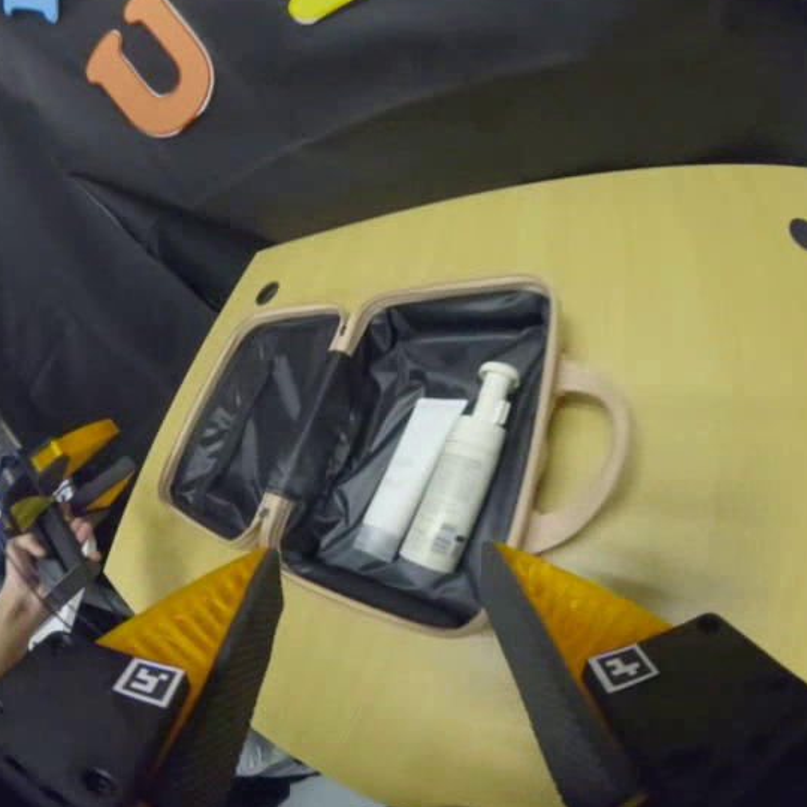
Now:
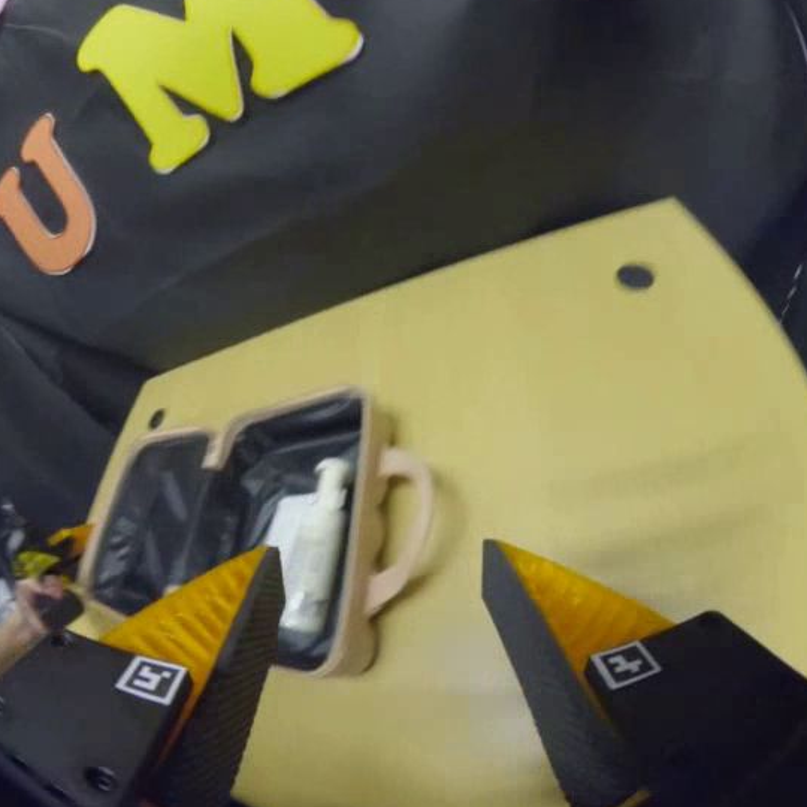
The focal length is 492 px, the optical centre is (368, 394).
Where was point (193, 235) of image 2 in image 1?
[334, 96]
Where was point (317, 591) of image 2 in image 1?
[462, 523]
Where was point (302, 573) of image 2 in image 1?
[443, 499]
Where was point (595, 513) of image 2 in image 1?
[767, 468]
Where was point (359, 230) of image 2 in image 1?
[528, 110]
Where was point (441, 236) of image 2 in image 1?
[617, 131]
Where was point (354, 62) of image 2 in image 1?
out of view
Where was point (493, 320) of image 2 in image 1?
[673, 230]
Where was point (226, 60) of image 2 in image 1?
out of view
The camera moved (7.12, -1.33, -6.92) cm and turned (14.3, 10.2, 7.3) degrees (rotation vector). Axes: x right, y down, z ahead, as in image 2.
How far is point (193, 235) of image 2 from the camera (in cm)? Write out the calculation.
Same point in image 1: (334, 96)
Lens distortion: too large to triangulate
Depth by eye ≈ 70.7 cm
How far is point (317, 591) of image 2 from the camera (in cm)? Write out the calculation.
Same point in image 1: (462, 523)
Lens distortion: too large to triangulate
Depth by eye ≈ 42.4 cm
